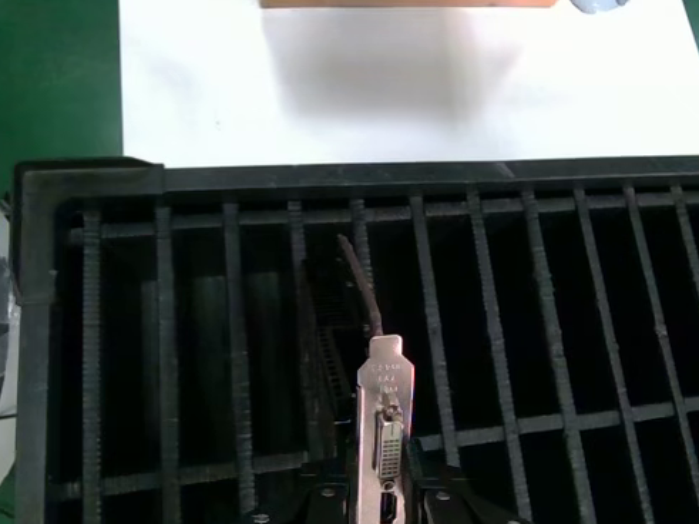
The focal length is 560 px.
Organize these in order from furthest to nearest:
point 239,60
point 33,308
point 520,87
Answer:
point 520,87
point 239,60
point 33,308

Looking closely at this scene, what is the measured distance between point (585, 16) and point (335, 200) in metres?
0.412

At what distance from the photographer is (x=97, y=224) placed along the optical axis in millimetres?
318

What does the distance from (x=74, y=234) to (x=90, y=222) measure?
0.011 metres

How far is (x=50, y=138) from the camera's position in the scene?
1.123 metres

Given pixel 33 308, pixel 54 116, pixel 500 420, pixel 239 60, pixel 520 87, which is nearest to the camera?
pixel 33 308

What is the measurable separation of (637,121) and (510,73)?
139 millimetres

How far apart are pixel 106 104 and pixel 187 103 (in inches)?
31.59

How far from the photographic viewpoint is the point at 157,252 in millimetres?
324

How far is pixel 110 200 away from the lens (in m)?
0.307

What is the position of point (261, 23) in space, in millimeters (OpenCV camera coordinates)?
(-82, -220, 509)

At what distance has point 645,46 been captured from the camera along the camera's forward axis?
1.906 ft

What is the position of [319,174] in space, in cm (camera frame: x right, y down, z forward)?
(-1.8, -5.2, 32.9)

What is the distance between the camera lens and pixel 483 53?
1.782ft

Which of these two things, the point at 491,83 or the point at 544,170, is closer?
the point at 544,170

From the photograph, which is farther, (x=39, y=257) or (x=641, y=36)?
(x=641, y=36)

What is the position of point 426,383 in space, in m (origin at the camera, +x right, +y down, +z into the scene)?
(0.049, 0.077, 0.358)

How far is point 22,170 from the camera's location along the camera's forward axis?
0.960 feet

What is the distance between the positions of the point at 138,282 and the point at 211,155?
13.9cm

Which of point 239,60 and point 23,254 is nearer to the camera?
point 23,254

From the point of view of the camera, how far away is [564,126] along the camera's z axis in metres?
0.539

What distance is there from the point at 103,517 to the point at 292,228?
0.185m

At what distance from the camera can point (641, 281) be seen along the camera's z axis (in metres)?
0.380
